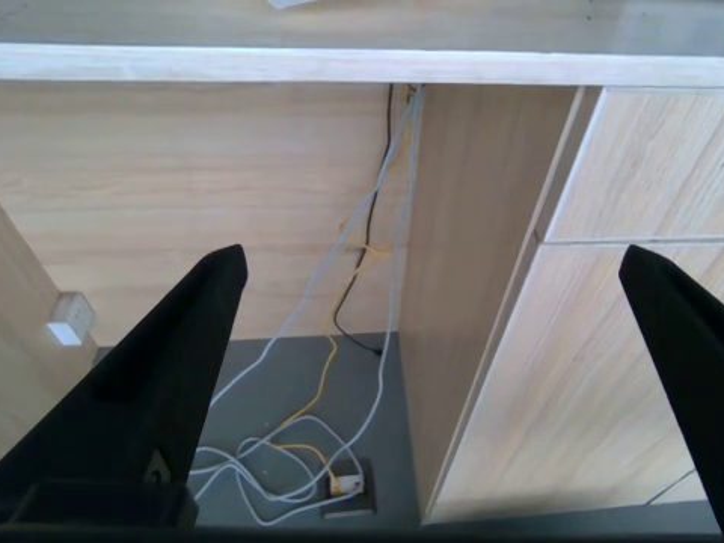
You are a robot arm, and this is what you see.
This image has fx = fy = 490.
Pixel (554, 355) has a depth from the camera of 49.1 cm.
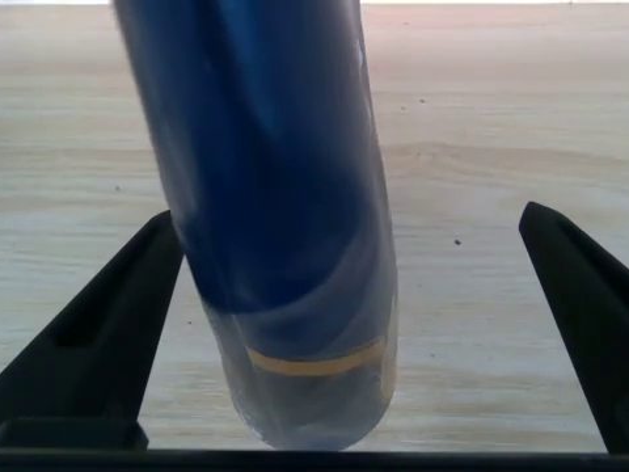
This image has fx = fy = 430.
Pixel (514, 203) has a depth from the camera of 23.4 cm.
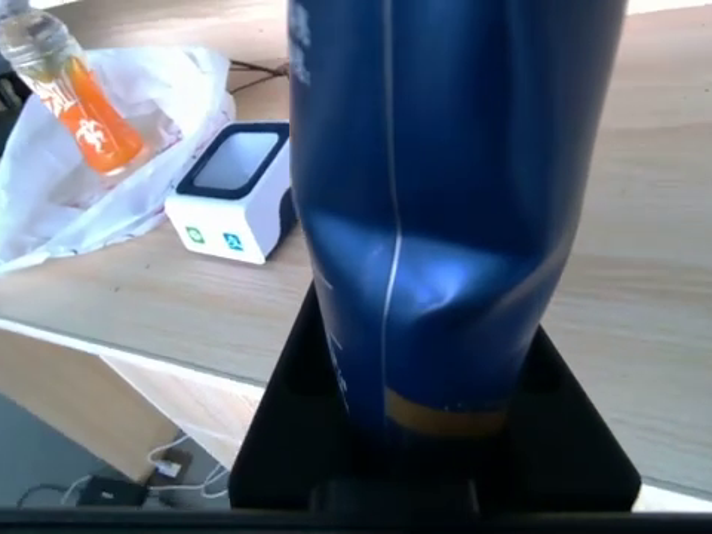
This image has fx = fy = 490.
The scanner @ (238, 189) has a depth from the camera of 38.6 cm.
